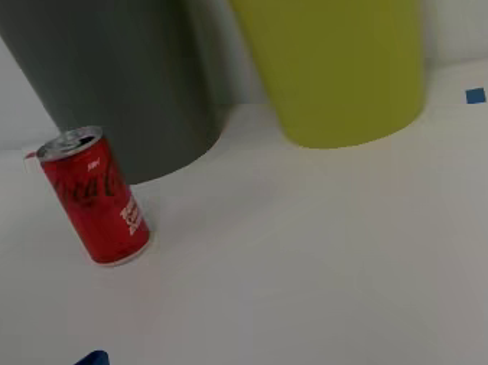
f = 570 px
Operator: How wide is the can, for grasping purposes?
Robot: The width of the can is 0.050 meters.
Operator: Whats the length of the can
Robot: Taking its longest dimension, the can measures about 0.111 meters.
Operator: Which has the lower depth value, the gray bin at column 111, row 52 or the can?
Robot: From the camera's viewpoint, the closer of the gray bin at column 111, row 52 and the can is the can.
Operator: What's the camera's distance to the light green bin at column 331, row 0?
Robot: The z-distance from the camera to the light green bin at column 331, row 0 is 0.475 meters.
